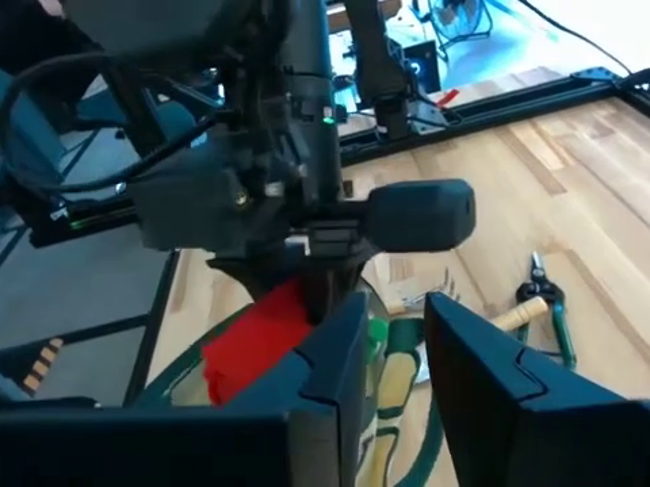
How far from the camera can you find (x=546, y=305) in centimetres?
39.1

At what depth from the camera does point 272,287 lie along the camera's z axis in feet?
0.79

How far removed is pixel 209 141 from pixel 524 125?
2.076 feet

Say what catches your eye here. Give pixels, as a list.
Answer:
- bag (385, 372)

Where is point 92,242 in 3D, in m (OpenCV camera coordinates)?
(-1.219, -0.004, 2.427)

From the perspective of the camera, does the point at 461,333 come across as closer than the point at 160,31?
Yes

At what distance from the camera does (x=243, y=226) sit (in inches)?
6.91

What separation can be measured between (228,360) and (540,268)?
37.4cm

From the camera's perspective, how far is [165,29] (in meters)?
0.15

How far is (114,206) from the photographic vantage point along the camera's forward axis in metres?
0.79

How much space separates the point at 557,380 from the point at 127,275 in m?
2.27

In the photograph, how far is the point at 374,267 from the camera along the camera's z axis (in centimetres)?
53.8

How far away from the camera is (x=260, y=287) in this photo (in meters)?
0.24

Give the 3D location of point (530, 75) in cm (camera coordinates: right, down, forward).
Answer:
(38.0, -31.3, 78.0)

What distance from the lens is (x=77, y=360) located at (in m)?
1.79

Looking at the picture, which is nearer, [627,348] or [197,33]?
[197,33]

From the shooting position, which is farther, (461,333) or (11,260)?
(11,260)

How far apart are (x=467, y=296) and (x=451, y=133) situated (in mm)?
340
